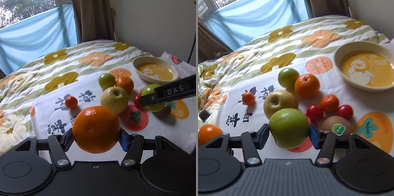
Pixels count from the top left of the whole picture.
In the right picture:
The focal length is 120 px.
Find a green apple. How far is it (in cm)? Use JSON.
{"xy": [288, 127], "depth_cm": 11.8}
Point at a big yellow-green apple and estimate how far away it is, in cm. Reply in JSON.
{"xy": [280, 101], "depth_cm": 22.8}
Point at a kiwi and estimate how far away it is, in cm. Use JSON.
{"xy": [337, 125], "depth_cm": 18.0}
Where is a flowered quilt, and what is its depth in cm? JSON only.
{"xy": [235, 64], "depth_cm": 99.3}
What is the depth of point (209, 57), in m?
1.441
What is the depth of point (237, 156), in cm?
24.0
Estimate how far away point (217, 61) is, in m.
1.174
